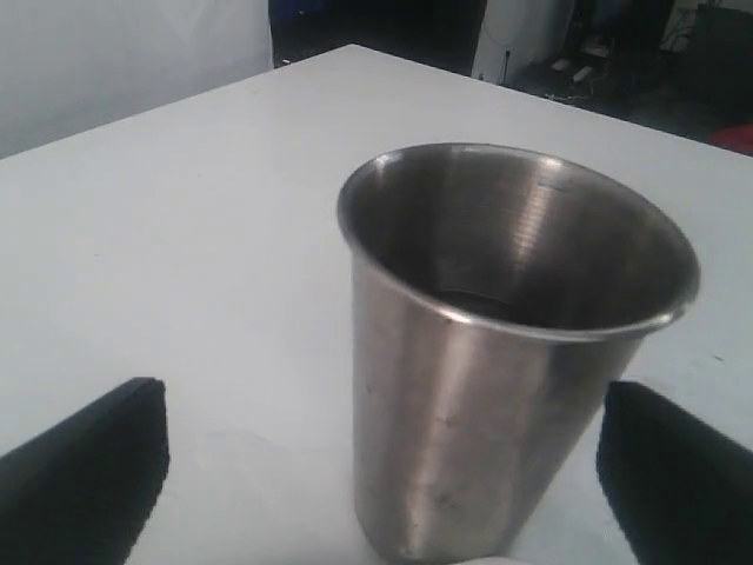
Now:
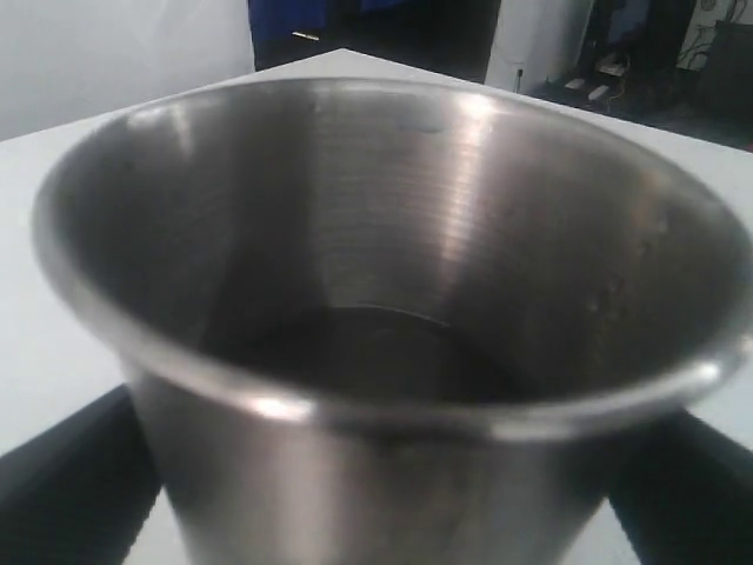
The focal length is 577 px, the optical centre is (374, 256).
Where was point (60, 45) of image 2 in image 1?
[119, 46]
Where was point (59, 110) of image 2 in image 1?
[116, 102]
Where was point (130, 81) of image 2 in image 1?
[172, 76]
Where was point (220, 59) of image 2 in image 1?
[246, 54]
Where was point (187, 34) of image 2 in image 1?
[219, 34]
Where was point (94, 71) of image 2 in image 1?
[145, 68]
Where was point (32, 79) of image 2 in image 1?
[97, 76]
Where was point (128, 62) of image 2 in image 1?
[172, 60]
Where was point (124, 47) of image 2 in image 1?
[168, 47]
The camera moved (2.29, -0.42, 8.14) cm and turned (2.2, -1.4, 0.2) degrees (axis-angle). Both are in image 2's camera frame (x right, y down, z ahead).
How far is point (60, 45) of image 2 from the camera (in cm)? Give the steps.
In image 1: (119, 46)
Lens distortion: small
Corrected for the turn = (119, 46) rotated by (-2.2, 1.4, -0.2) degrees = (138, 74)
Disparity in x = 138 - 60 = 78 px
Pixels from centre = 138 - 374 = -236 px
Depth = (focal length × move right - pixels from centre × move ahead) / disparity = (577 × 2.29 - (-236) × 8.14) / 78 = (1321.33 - (-1921.04)) / 78 = 3242.37 / 78 = 41.6 cm
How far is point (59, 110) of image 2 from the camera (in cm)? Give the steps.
In image 1: (116, 102)
Lens distortion: small
Corrected for the turn = (116, 102) rotated by (-2.2, 1.4, -0.2) degrees = (135, 128)
Disparity in x = 135 - 59 = 76 px
Pixels from centre = 135 - 374 = -239 px
Depth = (focal length × move right - pixels from centre × move ahead) / disparity = (577 × 2.29 - (-239) × 8.14) / 76 = (1321.33 - (-1945.46)) / 76 = 3266.79 / 76 = 43.0 cm
